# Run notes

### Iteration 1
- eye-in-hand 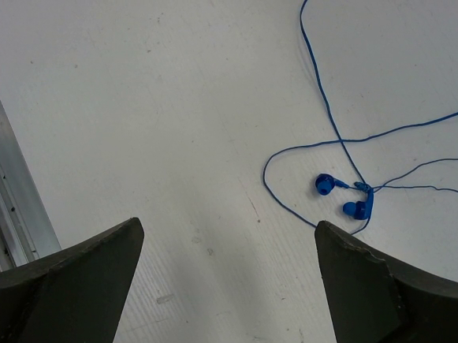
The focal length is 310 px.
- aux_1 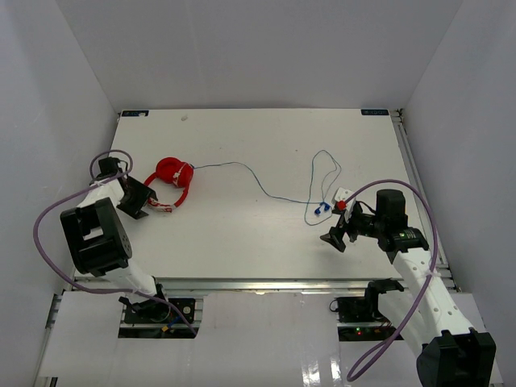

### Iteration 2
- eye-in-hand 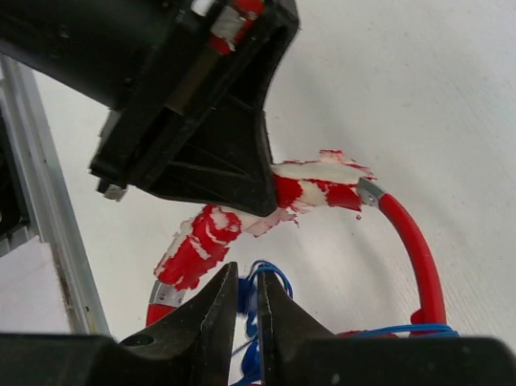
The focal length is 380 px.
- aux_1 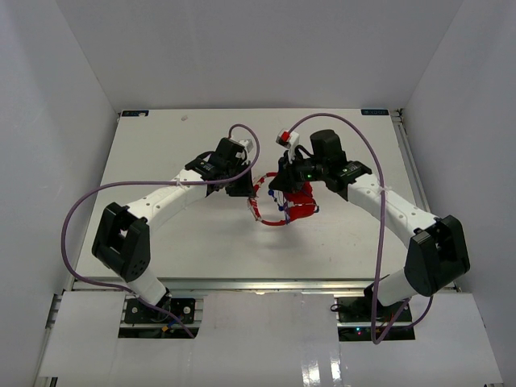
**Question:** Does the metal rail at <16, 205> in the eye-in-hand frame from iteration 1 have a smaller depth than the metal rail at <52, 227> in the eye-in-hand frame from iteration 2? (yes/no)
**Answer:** Yes

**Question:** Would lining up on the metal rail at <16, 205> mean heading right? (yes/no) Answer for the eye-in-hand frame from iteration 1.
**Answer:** No

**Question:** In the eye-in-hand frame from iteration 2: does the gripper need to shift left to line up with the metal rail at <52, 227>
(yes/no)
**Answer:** Yes

